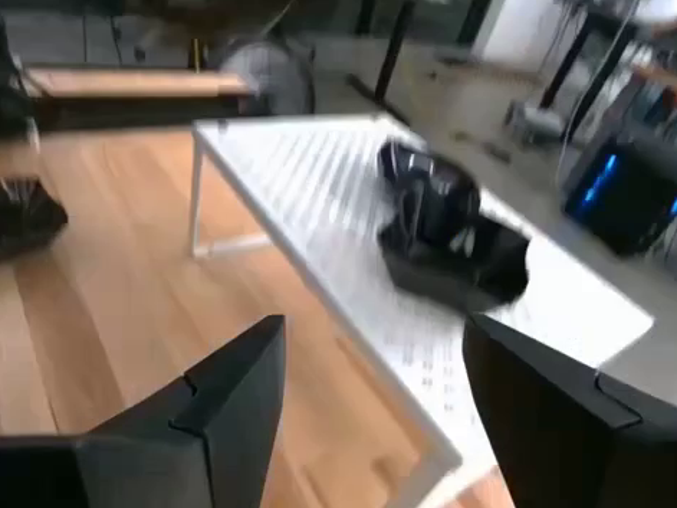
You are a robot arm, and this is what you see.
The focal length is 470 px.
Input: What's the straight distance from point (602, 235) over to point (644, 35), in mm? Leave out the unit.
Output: 1310
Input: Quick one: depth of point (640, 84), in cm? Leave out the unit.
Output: 272.2
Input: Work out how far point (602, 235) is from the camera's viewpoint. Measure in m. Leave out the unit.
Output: 2.703
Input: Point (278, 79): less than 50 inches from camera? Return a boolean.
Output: false
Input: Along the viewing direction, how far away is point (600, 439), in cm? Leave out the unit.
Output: 6.0
